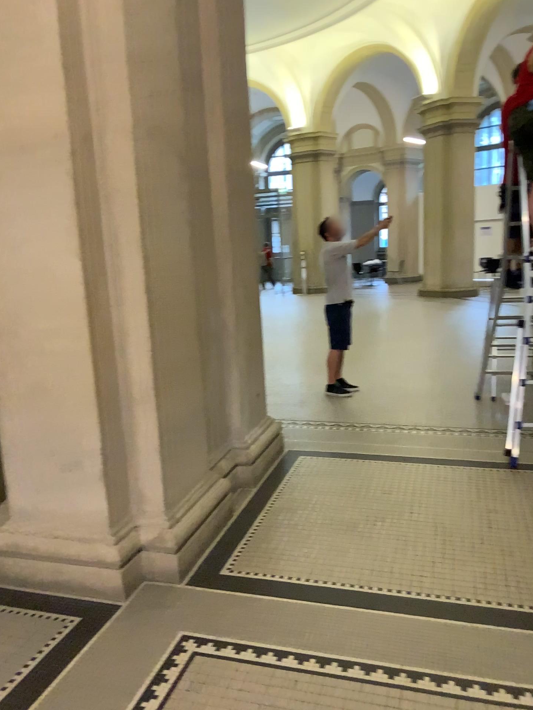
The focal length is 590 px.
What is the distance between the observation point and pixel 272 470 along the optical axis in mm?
4002

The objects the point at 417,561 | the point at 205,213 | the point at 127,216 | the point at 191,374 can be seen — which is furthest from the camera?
the point at 205,213

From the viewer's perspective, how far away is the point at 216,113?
3.47m

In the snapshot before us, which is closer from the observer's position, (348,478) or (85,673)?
(85,673)

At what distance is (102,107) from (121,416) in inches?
52.6

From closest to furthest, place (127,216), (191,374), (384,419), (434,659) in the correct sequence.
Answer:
(434,659) → (127,216) → (191,374) → (384,419)

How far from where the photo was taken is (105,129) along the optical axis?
2507 millimetres

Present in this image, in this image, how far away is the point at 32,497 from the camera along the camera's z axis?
2.73 meters

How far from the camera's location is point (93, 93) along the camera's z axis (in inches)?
97.7

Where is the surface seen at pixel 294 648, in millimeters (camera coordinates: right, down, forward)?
(106, 1096, 2216)

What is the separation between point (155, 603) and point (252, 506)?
1001mm

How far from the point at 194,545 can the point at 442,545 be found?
4.00 ft

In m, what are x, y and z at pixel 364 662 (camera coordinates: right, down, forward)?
(0.35, 1.10, 2.12)

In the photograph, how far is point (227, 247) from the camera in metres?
3.62

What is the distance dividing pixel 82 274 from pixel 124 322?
0.28 meters

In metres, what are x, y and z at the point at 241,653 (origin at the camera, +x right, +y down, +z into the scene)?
(-0.09, 1.11, 2.20)

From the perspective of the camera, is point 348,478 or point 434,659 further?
point 348,478

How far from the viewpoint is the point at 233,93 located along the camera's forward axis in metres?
3.65

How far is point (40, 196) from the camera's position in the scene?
244cm

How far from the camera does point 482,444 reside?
4.22 metres

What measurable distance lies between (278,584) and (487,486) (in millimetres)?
1565

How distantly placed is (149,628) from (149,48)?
242 centimetres

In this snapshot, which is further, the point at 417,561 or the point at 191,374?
the point at 191,374
